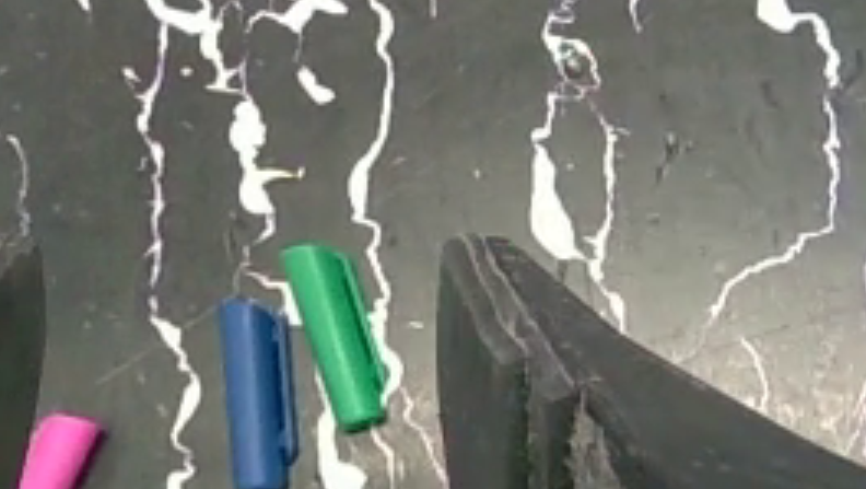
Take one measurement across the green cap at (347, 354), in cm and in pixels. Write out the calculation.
Physical size ≈ 4.2 cm
Edges: (311, 244), (371, 424)
Size in pixels = √((371 - 311)² + (424 - 244)²) = 190 px
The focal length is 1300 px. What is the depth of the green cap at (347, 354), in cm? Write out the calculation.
Distance = focal length × physical size / size in pixels = 1300 × 4.2 / 190 = 28.7 cm
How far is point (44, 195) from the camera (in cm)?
32.0
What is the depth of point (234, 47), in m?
0.323
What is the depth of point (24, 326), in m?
0.136
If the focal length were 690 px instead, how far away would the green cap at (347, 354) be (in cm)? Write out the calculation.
Distance = focal length × physical size / size in pixels = 690 × 4.2 / 190 = 15.3 cm
